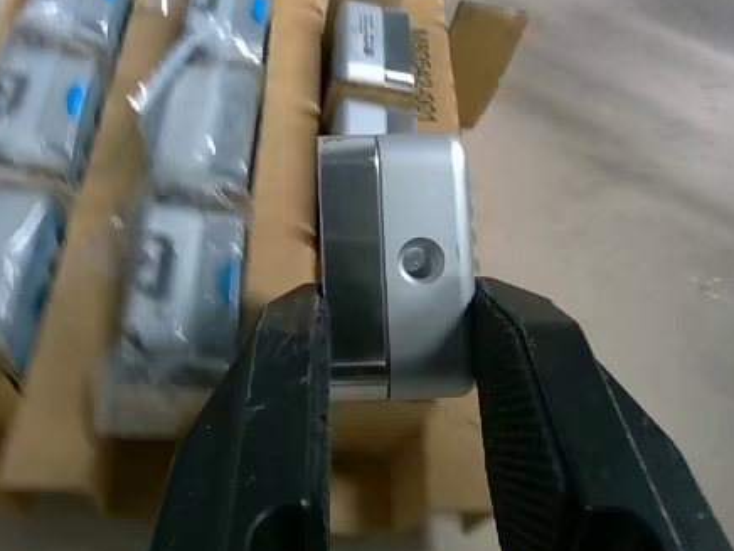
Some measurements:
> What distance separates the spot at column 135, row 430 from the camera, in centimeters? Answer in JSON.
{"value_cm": 12.2}
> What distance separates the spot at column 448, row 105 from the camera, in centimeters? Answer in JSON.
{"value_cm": 19.6}
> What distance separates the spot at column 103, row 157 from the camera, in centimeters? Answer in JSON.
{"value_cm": 16.1}
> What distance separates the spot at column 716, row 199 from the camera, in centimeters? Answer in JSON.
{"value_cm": 26.8}
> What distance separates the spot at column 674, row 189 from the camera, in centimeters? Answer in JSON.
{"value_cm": 26.5}
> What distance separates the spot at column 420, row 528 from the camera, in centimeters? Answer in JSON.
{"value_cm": 15.9}
